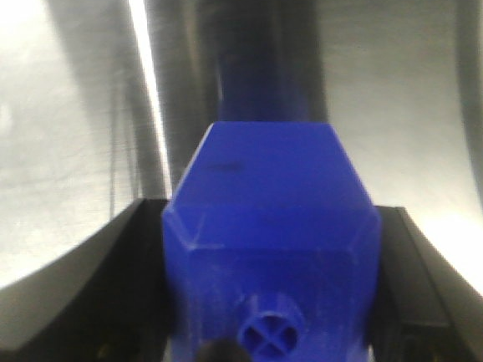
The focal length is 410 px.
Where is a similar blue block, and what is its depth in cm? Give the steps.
Pixel: (272, 224)
Edge pixels: (164, 242), (378, 242)
Apparent span = 378 - 164 = 214 px
True span ~ 4.2 cm
Distance from the camera = focal length * true span / apparent span = 410 * 4.2 / 214 = 8.0 cm
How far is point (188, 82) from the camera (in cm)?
18.1
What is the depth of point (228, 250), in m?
0.075
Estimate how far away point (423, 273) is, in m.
0.080
